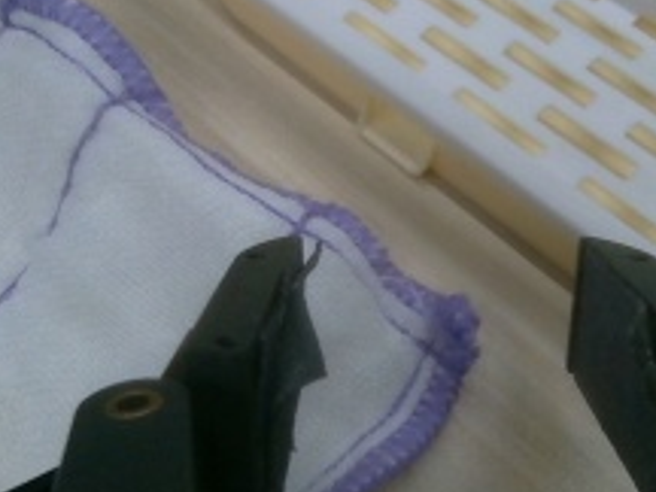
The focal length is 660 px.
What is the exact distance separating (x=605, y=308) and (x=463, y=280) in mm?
46

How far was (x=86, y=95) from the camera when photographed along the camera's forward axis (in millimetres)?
157

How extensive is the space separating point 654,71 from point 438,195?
0.176 feet

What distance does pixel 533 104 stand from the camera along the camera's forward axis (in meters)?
0.134

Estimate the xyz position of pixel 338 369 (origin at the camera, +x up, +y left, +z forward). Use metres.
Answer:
(-0.023, -0.002, 0.125)

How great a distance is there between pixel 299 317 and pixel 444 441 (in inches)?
1.75

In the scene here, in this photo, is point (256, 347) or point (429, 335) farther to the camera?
point (429, 335)

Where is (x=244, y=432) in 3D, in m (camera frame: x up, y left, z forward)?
(-0.020, 0.009, 0.070)

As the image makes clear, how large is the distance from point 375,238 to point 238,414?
0.235 ft

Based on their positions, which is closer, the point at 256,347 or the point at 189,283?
the point at 256,347

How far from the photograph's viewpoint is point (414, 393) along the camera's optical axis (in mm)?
122

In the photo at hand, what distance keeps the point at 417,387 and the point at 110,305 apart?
0.062m

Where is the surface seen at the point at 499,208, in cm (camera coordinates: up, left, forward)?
(0.8, -3.5, 13.2)

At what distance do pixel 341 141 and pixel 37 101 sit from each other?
0.071m

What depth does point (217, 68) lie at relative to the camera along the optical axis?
0.159 metres

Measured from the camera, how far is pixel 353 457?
118mm

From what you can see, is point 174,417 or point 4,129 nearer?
point 174,417

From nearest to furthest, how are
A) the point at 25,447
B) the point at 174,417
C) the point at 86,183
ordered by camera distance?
the point at 174,417 < the point at 25,447 < the point at 86,183

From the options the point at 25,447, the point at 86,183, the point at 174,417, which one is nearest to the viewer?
the point at 174,417

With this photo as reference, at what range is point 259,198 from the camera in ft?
0.466

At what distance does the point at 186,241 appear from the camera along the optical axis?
0.139 metres

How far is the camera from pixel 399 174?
0.469 ft

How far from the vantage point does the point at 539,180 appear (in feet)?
0.405
